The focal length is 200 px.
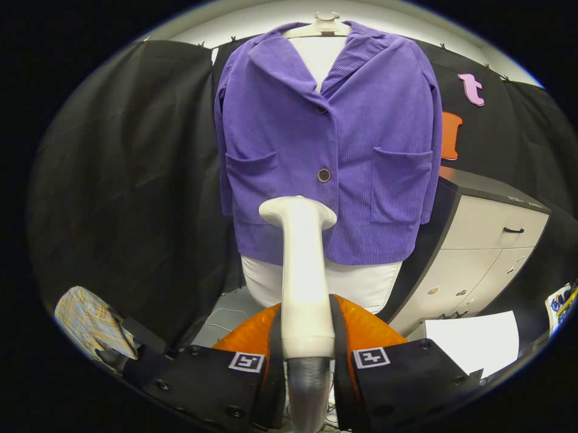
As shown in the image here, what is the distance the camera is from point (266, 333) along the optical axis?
90 millimetres

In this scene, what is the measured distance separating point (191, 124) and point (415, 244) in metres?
1.21

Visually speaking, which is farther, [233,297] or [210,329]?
[233,297]

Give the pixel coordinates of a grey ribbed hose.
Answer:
(307, 391)

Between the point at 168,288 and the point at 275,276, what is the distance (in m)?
0.89

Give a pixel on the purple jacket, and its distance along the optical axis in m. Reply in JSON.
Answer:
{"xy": [341, 138], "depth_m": 0.293}

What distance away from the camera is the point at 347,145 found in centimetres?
29.8

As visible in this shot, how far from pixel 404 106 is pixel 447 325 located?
0.89m

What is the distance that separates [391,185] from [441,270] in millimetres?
338

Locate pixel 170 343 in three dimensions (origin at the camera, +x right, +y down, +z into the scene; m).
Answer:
(-0.841, 0.948, 0.864)

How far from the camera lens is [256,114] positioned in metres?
0.32

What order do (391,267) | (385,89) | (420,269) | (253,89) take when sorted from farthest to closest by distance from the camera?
(420,269)
(391,267)
(253,89)
(385,89)

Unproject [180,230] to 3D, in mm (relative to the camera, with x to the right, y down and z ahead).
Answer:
(-602, 78, 977)

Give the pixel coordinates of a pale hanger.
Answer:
(326, 24)

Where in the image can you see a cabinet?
[491, 241]

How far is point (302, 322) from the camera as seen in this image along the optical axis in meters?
0.09

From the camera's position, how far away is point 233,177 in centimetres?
35.9

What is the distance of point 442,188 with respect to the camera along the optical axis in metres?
0.33

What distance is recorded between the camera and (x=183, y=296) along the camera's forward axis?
1.03m

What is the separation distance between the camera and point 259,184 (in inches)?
14.05

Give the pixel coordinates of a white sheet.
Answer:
(477, 340)

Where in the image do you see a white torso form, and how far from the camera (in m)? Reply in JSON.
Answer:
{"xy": [341, 286], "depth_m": 0.413}

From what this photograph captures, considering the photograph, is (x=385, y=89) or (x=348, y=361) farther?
(x=385, y=89)
